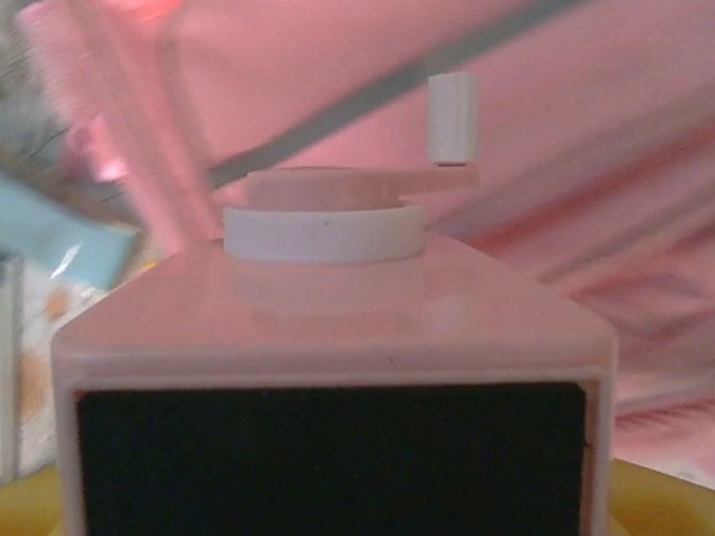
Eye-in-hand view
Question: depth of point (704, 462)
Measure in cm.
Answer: 22.6 cm

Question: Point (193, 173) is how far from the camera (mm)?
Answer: 224 mm

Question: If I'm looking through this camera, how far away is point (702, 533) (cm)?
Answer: 6.5 cm

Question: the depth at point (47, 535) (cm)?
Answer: 6.3 cm

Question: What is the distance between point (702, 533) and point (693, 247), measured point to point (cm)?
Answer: 14.0 cm

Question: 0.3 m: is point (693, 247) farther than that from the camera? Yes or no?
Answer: no

